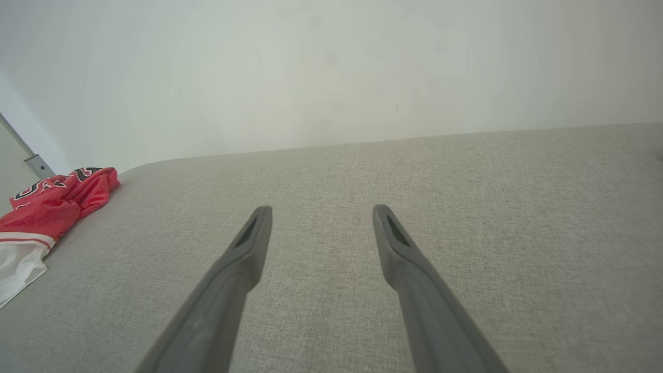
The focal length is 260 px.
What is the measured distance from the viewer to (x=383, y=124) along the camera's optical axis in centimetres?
51.0

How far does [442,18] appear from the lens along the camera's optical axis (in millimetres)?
391

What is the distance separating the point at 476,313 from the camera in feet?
0.47

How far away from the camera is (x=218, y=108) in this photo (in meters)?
0.58

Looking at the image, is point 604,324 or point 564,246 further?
point 564,246

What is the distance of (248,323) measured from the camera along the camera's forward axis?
16.8 cm

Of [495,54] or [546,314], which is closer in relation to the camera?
[546,314]

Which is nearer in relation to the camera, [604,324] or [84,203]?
[604,324]

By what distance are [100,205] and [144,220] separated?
0.13 meters

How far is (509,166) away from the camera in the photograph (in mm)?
242

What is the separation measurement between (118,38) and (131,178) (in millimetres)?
372

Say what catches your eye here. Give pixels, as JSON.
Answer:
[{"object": "jersey", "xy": [46, 206]}]

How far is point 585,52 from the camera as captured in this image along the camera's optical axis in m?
0.36

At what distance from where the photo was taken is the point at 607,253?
0.494 ft

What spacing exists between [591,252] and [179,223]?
35.4 cm

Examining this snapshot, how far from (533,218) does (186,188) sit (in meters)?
0.39

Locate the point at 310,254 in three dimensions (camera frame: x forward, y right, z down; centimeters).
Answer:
(20.2, -1.8, 3.8)

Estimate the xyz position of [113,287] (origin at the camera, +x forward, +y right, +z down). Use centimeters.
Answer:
(22.0, -19.6, 7.3)
